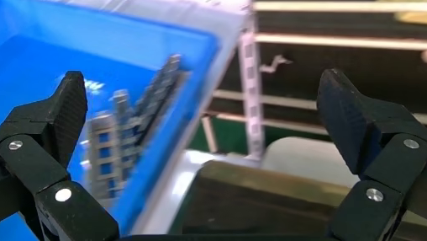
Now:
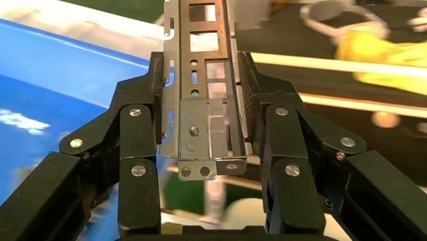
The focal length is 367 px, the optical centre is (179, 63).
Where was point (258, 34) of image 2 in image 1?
out of view
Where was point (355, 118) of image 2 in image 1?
[399, 58]
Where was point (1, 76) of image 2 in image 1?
[62, 48]
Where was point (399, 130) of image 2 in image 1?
out of view
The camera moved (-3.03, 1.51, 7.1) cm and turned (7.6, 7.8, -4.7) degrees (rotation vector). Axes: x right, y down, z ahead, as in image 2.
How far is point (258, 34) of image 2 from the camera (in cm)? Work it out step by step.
Same point in image 1: out of view, so can't triangulate
Depth ≈ 131.6 cm
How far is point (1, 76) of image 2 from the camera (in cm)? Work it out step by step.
Same point in image 1: (62, 48)
Lens distortion: small
With the camera's turn undone = (62, 48) rotated by (-7.6, -7.8, 4.7) degrees = (4, 85)
Shift in y = 85 − 76 = 9 px, too small to triangulate
Depth ≈ 45.4 cm
